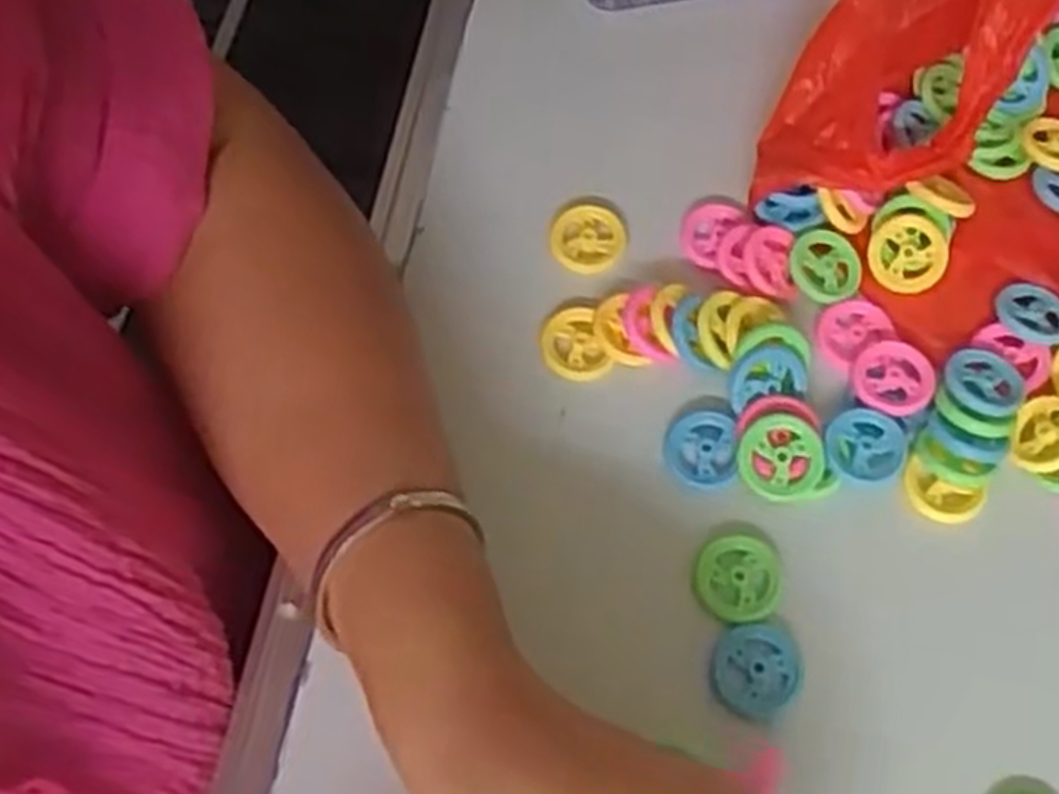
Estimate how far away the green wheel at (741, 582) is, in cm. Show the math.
Endpoints: (735, 527), (735, 626)
True size ≈ 3.3 cm
Size in the image = 626 - 527 = 99 px
Focal length ≈ 1140 px
Distance = focal length × true size / size in the image = 1140 × 3.3 / 99 = 38.0 cm
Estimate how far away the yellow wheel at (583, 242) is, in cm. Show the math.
Endpoints: (548, 237), (628, 237)
True size ≈ 3.1 cm
Size in the image = 628 - 548 = 80 px
Distance = focal length × true size / size in the image = 1140 × 3.1 / 80 = 44.2 cm
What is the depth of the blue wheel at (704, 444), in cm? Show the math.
Endpoints: (701, 399), (701, 489)
True size ≈ 3.2 cm
Size in the image = 489 - 399 = 90 px
Distance = focal length × true size / size in the image = 1140 × 3.2 / 90 = 40.5 cm
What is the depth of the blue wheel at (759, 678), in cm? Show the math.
Endpoints: (762, 620), (762, 724)
True size ≈ 3.3 cm
Size in the image = 724 - 620 = 104 px
Distance = focal length × true size / size in the image = 1140 × 3.3 / 104 = 36.2 cm
